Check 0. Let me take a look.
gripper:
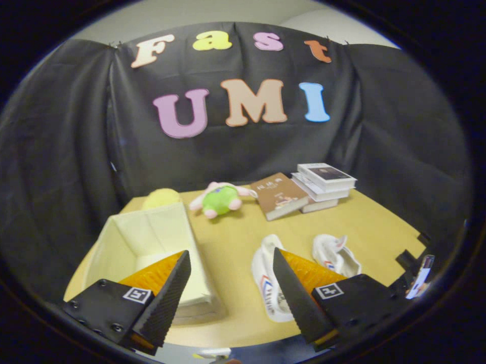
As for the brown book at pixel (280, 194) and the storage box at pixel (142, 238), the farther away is the brown book.
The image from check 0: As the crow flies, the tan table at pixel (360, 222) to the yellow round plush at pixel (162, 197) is 0.719 m.
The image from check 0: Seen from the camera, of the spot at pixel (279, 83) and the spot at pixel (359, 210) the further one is the spot at pixel (279, 83).
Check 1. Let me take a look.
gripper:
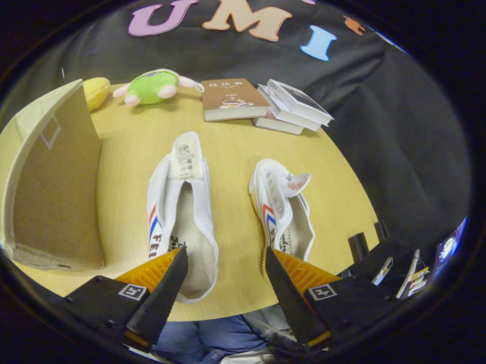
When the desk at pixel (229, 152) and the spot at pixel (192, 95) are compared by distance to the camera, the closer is the desk at pixel (229, 152).
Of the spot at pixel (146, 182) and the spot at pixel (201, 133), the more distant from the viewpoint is the spot at pixel (201, 133).
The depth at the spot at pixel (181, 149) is 0.203 m.
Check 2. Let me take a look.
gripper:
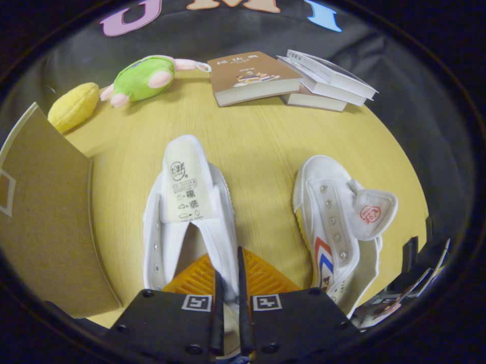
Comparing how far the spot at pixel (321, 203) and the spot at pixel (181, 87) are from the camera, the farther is the spot at pixel (181, 87).
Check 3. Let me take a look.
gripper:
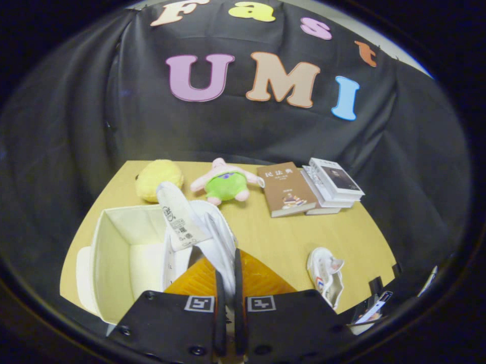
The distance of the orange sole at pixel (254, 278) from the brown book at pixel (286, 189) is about 0.524 m.
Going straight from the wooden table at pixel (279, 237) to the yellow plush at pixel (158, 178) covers 0.437 m.
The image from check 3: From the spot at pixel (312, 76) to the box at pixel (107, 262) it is 1.094 m.
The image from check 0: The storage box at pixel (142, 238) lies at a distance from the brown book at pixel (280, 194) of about 0.478 m.
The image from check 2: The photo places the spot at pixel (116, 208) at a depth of 0.165 m.
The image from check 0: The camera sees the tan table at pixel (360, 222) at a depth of 0.458 m.
